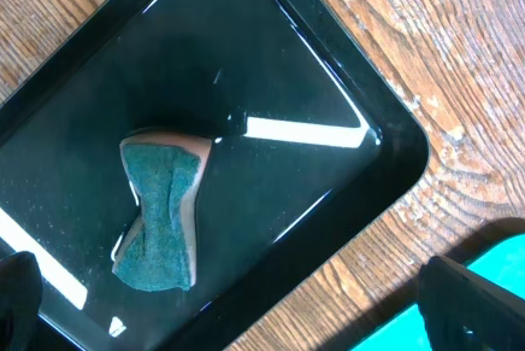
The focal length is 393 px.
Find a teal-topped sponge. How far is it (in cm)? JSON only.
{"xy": [162, 213], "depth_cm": 22.1}
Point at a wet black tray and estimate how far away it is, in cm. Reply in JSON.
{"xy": [326, 74], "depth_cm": 24.4}
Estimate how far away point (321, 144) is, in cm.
25.4
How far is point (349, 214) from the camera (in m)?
0.243
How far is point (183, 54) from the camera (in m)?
0.233
